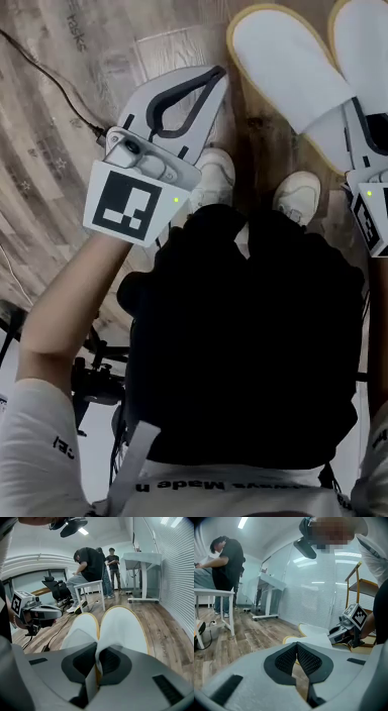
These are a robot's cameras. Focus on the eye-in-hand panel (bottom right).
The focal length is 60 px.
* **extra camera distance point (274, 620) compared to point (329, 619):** 39.9 centimetres
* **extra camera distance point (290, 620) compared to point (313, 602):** 30.1 centimetres
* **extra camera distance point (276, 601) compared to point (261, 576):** 70.1 centimetres
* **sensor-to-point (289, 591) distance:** 114.7 centimetres
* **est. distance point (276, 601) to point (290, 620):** 61.5 centimetres
